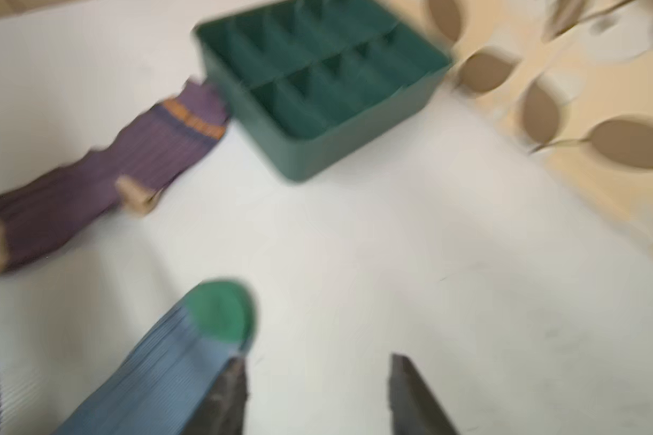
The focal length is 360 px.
Which gripper-frame move puts the fingers right at the grey-blue sock located at x=147, y=390? Use cm. Roughly is fine.
Answer:
14 cm to the left; 20 cm down; 14 cm forward
Find: distance between gripper tips and the purple sock located at x=70, y=195. Use cm. Roughly is fine.
Answer:
39 cm
Q: how far are the fingertips from the green divided tray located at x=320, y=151? Use cm. Roughly is fine.
Answer:
33 cm
